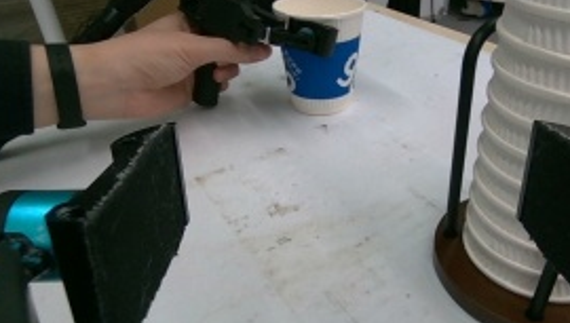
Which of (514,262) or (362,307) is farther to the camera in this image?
(362,307)

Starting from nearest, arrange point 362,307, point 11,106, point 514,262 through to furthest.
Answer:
point 514,262 < point 362,307 < point 11,106

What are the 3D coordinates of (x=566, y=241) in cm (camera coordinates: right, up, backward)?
(5.8, -1.6, -8.9)

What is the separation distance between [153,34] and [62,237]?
0.330m

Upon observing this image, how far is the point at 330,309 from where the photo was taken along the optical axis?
0.769 ft

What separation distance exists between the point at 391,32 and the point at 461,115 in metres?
0.419

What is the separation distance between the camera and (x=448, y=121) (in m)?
0.389

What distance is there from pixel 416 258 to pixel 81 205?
0.219 m

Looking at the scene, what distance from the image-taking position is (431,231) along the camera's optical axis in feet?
0.906

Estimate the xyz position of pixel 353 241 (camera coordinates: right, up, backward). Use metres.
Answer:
(0.042, -0.049, -0.276)

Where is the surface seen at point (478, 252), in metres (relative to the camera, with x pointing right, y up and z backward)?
(0.100, -0.047, -0.230)

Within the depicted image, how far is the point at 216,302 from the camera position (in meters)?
0.246

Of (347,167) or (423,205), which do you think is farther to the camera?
(347,167)

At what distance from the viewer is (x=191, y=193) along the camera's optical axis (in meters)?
0.335

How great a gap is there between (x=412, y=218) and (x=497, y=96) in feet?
0.375

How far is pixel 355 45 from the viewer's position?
0.391 meters

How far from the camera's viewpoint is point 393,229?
28.1cm

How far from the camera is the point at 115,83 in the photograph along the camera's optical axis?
362 mm

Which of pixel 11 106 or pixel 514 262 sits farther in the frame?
pixel 11 106

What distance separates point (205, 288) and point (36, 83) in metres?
0.205

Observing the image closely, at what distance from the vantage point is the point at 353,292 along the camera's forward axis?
24.2cm

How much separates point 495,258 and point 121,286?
192 millimetres

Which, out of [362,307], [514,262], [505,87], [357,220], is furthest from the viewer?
[357,220]
